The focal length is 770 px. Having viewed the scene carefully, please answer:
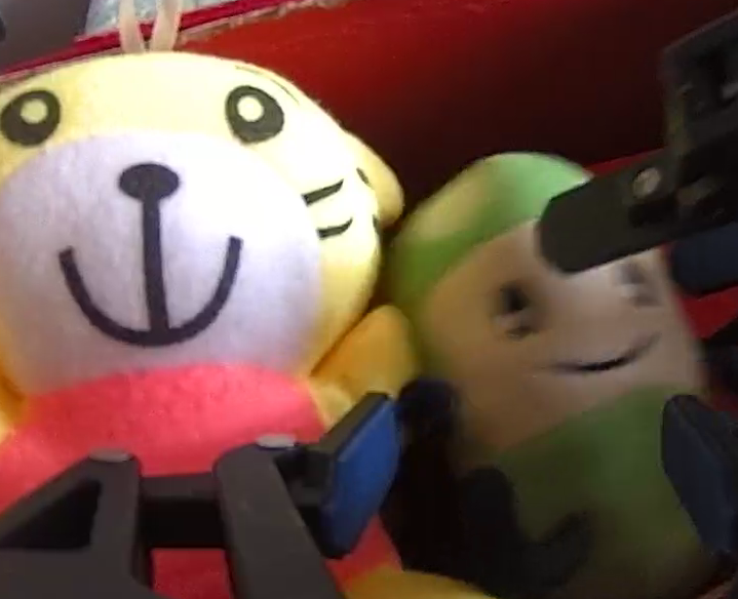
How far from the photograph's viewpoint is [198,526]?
100mm

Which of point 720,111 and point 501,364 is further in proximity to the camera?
point 501,364

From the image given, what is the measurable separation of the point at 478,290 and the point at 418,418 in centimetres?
3.4

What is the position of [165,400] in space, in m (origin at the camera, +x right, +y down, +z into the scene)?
(-0.040, 0.020, 0.145)

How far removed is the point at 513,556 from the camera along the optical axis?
16.2 cm

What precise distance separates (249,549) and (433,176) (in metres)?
0.211

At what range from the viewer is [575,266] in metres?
0.151

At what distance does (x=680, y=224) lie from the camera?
5.11 inches

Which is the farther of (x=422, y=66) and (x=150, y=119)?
(x=422, y=66)

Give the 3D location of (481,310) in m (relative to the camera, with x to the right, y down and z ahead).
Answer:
(0.027, 0.003, 0.180)

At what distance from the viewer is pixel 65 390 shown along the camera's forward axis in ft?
0.473

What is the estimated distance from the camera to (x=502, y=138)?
270mm

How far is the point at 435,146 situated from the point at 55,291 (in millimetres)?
159

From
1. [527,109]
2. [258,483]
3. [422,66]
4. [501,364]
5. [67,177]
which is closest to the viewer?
[258,483]

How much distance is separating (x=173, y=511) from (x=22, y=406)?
0.064 m

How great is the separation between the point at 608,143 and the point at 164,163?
7.57 inches

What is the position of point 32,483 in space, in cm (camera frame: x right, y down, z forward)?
(-6.8, 3.7, 13.8)

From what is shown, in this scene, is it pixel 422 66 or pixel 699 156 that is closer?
pixel 699 156

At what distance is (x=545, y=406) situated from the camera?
0.554 feet

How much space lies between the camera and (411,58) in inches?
9.26

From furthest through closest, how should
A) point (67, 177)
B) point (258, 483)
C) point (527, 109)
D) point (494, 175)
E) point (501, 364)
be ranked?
point (527, 109), point (494, 175), point (501, 364), point (67, 177), point (258, 483)

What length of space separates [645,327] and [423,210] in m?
0.068

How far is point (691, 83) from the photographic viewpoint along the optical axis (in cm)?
9.6
